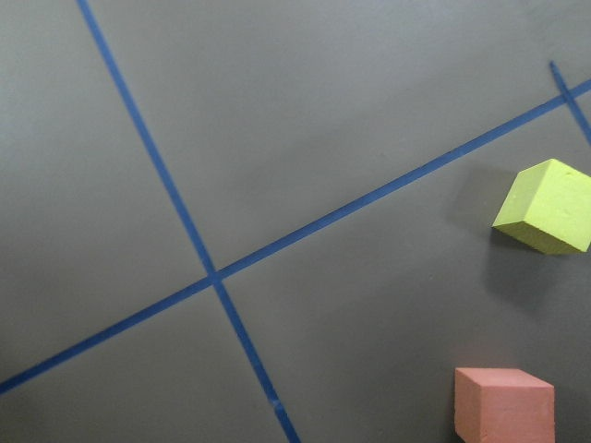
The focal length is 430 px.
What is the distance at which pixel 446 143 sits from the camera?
43.3 cm

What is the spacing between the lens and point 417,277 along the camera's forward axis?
0.422 meters

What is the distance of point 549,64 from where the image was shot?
43.8 cm

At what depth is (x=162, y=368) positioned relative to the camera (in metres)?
0.416

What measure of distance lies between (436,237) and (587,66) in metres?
0.237

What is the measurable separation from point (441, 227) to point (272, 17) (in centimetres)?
27.7

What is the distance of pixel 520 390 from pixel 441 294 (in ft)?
0.344

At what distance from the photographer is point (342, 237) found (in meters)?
0.426

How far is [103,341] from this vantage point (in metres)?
0.419

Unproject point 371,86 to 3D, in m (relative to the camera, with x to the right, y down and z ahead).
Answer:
(0.077, -0.141, 0.439)

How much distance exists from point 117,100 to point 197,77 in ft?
0.277

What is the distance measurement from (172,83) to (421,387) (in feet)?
1.283

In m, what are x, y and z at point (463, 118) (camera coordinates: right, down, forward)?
(0.169, -0.107, 0.435)

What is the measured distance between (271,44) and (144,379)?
0.359 m

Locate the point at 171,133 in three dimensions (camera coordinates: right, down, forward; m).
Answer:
(-0.127, -0.092, 0.436)

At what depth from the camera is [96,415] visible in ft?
1.355

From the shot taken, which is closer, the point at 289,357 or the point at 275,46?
the point at 289,357

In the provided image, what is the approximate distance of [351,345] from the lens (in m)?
0.417

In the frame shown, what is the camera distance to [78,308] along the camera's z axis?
422 millimetres
